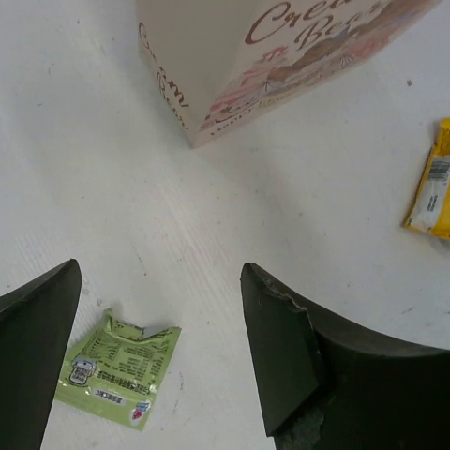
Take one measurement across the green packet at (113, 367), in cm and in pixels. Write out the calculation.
Physical size ≈ 8.4 cm
Endpoints: (96, 415), (129, 325)
Size in the image = √((129 - 96)² + (415 - 325)²) = 96 px
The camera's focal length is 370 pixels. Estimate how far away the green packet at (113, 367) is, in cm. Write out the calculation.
Distance from the camera = focal length × physical size / size in the image = 370 × 8.4 / 96 = 32.4 cm
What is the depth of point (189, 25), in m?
0.217
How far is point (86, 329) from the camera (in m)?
0.327
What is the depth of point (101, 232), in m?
0.335
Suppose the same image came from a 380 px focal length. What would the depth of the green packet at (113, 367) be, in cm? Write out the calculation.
Distance from the camera = focal length × physical size / size in the image = 380 × 8.4 / 96 = 33.2 cm
